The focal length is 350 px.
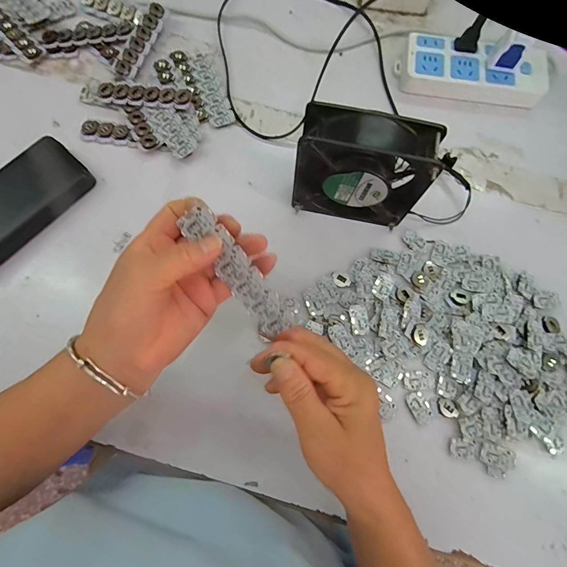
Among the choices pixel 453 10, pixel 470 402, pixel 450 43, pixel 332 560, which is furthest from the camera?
pixel 453 10

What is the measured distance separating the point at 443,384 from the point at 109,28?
0.573m

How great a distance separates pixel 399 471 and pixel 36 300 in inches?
15.79

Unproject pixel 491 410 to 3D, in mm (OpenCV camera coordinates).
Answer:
(200, 123, 336)

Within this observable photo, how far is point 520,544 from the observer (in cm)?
31.2

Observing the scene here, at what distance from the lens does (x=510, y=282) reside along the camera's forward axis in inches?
14.16

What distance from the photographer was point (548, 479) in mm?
326

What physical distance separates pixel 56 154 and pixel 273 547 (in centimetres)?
42.6

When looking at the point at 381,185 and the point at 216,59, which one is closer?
the point at 381,185

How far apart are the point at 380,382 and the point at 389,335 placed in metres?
0.046

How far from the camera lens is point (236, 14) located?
0.454 m

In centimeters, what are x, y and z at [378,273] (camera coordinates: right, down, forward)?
(10.0, -1.0, 36.6)

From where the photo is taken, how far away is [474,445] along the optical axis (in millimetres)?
326

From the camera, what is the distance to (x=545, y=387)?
341mm

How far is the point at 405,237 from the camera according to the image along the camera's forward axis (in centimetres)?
37.9

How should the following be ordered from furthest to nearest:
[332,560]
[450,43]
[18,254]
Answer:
[450,43]
[18,254]
[332,560]

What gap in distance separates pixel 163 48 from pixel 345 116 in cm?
29.7

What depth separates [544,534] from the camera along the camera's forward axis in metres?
0.316

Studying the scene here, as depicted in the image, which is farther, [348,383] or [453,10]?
[453,10]

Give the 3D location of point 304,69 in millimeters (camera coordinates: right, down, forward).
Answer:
(28, -275, 449)

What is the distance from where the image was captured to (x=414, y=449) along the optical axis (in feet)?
1.084

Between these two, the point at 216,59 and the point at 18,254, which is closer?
the point at 18,254

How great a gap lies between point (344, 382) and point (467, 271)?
0.217 m
